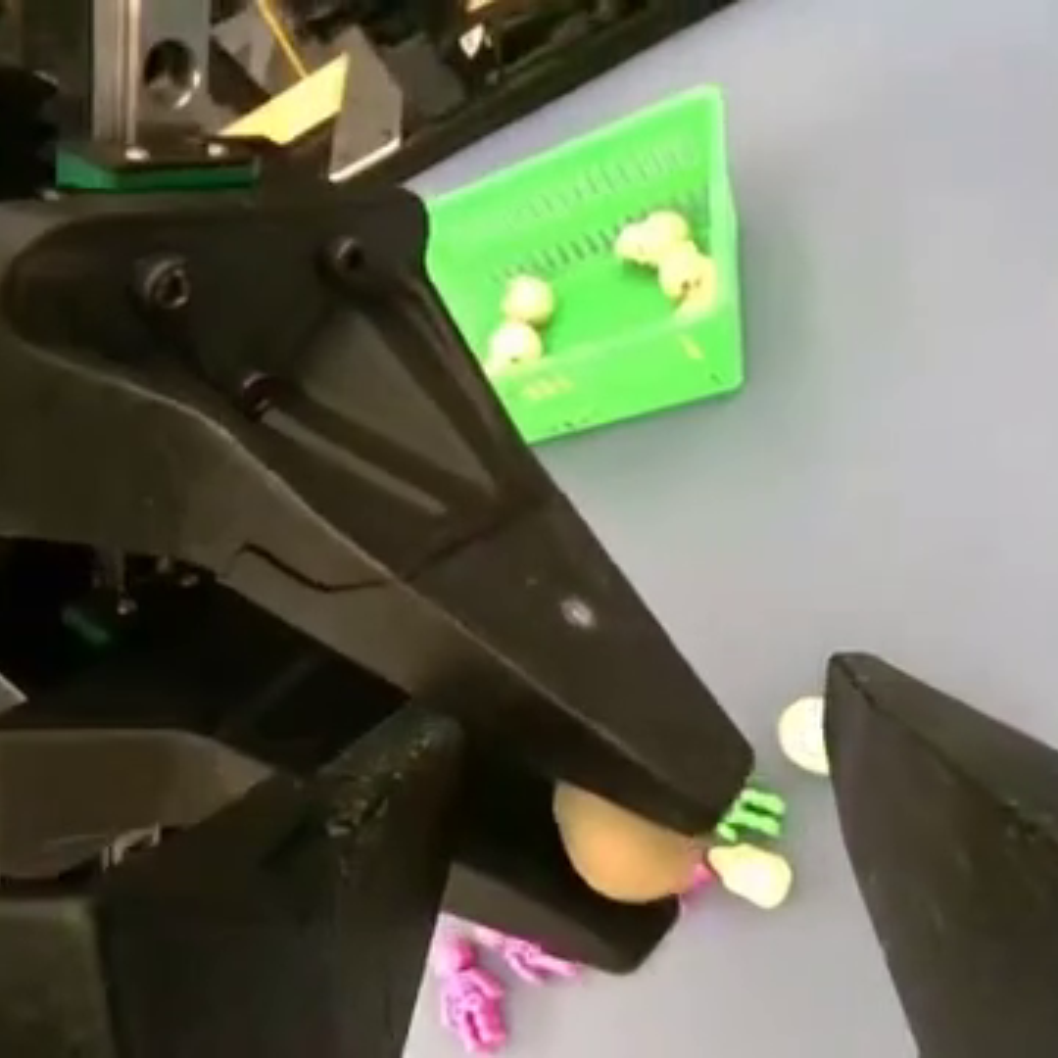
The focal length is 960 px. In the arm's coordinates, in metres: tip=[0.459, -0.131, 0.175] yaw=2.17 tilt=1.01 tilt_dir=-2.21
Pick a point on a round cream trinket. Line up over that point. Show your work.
Round cream trinket: at (615, 847)
Going straight down, the gripper lands at: (625, 704)
Gap right in the picture ≈ 0.002 m
Gap up in the picture ≈ -0.020 m
Picture right, in the arm's axes = (cos(yaw), sin(yaw)) = (cos(2.17), sin(2.17)) = (-0.564, 0.826)
Picture up, in the arm's axes = (-sin(yaw), cos(yaw)) = (-0.826, -0.564)
Move = gap right * picture right + gap up * picture up = 0.002 * (-0.564, 0.826) + (-0.020) * (-0.826, -0.564) = (0.015, 0.013) m
Target = tip + move = (0.459, -0.131) + (0.015, 0.013) = (0.474, -0.118) m
Distance to move = sqrt(0.015^2 + 0.013^2) = 0.01985 m
Already lined up (within 0.02 m)? 0.01985 < 0.02, so yes
